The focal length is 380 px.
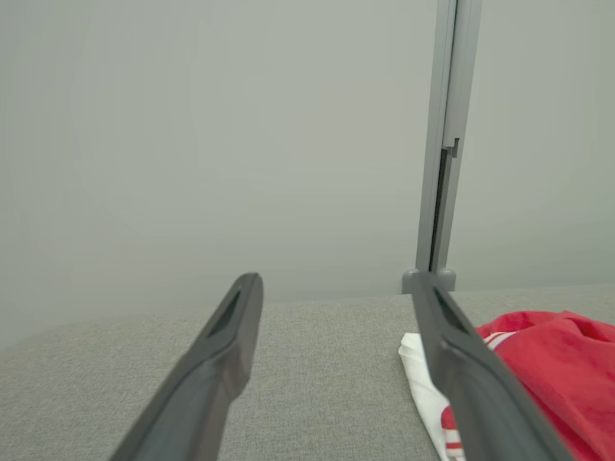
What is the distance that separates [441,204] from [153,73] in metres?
0.558

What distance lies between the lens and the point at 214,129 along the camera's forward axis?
67.0cm

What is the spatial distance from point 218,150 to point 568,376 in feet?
2.031

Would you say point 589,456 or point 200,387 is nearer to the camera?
point 200,387

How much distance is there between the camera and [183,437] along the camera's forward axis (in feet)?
0.198

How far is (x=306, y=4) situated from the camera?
0.602m

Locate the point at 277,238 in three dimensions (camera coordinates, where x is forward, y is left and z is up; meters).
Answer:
(0.744, 0.058, -0.017)

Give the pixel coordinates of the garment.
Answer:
(591, 401)

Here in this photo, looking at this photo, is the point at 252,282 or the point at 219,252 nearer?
the point at 252,282

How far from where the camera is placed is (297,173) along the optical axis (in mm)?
699

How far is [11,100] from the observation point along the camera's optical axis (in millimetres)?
650

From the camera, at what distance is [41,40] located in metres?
0.619

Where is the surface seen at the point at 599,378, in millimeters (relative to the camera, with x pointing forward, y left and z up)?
(186, -163, -83)

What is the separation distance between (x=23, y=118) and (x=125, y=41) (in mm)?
219

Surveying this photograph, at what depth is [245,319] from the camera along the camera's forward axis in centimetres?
8.7

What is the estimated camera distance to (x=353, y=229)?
73.9cm

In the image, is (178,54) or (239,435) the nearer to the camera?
(239,435)

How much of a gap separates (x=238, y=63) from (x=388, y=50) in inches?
9.69
